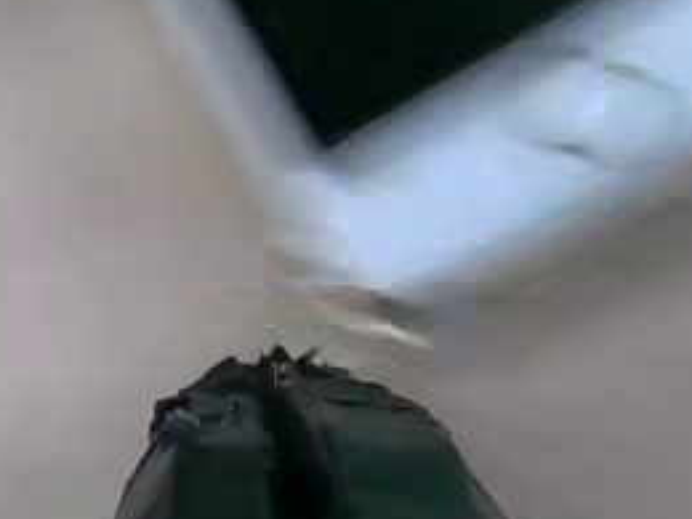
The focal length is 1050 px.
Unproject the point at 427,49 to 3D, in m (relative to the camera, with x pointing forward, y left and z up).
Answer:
(0.110, -0.008, 0.021)

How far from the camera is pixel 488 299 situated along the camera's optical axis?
0.100 metres

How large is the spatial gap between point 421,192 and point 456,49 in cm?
1.5

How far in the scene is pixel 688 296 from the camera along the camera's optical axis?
9.8 cm

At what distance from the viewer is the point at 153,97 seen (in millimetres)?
113

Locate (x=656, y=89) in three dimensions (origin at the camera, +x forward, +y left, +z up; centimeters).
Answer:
(10.5, -2.8, 1.6)

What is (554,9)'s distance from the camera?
109 mm

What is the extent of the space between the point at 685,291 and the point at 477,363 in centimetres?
1.9

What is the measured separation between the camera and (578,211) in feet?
0.336

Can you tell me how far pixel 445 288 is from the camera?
0.333 feet

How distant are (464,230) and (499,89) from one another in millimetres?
15

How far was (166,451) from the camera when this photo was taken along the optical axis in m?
0.077

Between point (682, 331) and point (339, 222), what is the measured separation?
1.28 inches

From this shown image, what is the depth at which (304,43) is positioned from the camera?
112mm

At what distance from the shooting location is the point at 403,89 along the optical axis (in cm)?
10.9

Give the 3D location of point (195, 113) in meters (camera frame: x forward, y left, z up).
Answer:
(0.112, 0.016, 0.016)

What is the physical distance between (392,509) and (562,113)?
0.168 feet
